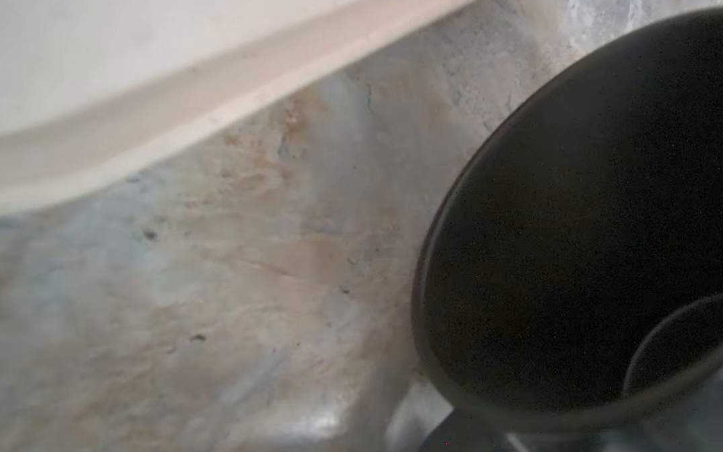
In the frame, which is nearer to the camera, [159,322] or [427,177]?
[159,322]

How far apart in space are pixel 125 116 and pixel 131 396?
0.04 meters

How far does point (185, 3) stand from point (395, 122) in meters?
0.04

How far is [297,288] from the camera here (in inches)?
3.55

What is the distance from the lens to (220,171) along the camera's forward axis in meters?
0.08

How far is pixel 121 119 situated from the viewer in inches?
3.05

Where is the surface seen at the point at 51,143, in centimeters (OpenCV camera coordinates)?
(-4.2, -1.1, 7.4)

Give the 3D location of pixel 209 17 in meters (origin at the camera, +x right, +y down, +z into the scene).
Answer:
(-0.024, -0.033, 0.082)

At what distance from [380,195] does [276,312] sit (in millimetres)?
30

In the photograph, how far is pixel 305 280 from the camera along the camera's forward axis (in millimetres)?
91

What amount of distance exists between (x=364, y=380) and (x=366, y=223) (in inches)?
1.20

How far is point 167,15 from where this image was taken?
7.9cm

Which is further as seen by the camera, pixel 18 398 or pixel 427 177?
pixel 427 177

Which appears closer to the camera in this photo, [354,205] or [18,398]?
[18,398]

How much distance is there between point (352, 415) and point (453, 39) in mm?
83

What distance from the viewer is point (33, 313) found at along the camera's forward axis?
2.90 inches

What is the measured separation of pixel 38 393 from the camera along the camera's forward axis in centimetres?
7.4

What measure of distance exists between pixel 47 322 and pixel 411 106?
72mm

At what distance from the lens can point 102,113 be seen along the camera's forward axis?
3.01 inches

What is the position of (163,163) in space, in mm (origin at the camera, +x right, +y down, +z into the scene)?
(-31, -9, 81)

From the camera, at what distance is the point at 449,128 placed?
107 millimetres
